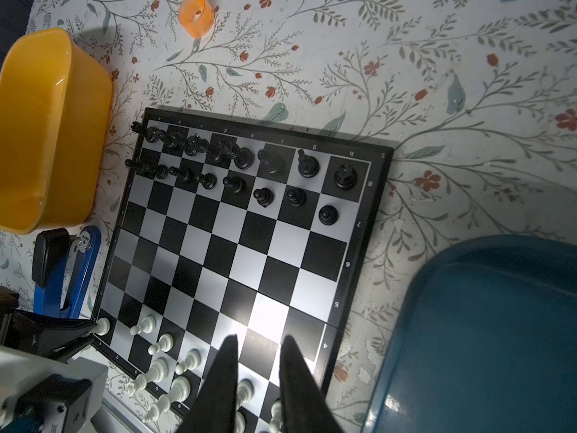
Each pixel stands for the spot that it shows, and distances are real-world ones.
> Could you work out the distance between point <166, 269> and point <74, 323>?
106 millimeters
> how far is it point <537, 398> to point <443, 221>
117 millimeters
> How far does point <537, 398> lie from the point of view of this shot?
181 millimeters
